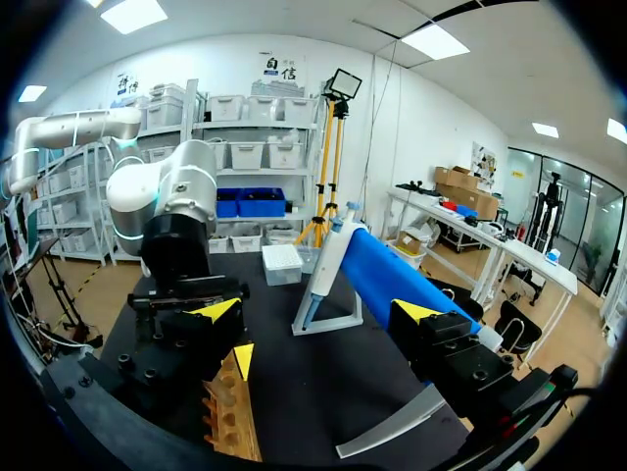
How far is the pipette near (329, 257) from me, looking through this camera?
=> ~0.29 metres
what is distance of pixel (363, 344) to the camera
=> ~0.39 metres
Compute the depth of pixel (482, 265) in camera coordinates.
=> ~2.26 metres
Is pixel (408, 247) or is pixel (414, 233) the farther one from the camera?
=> Pixel (414, 233)
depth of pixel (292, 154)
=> ~1.66 metres
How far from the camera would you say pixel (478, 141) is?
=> ~2.98 metres
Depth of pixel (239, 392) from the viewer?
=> ~0.20 metres
